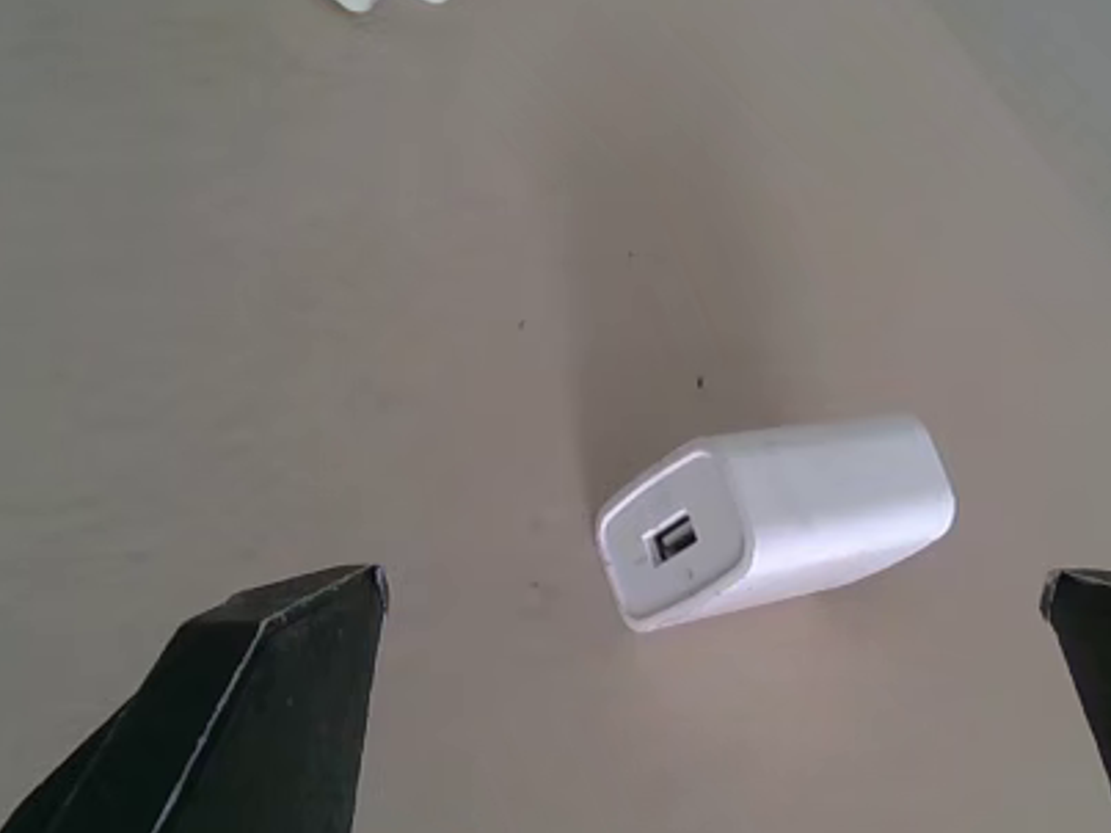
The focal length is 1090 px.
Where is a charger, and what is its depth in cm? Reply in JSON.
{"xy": [778, 517], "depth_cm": 16.6}
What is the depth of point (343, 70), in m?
0.210
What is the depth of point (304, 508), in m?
0.172
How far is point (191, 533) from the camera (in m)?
0.160
